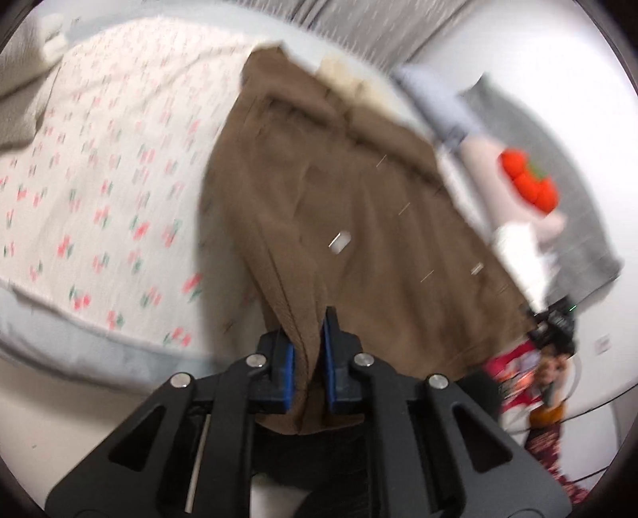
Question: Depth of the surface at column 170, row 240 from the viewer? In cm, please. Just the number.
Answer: 14.8

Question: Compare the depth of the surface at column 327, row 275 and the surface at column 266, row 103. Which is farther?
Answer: surface at column 266, row 103

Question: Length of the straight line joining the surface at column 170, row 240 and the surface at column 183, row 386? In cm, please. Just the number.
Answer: 11.3

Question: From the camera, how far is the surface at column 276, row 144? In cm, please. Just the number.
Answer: 27.8

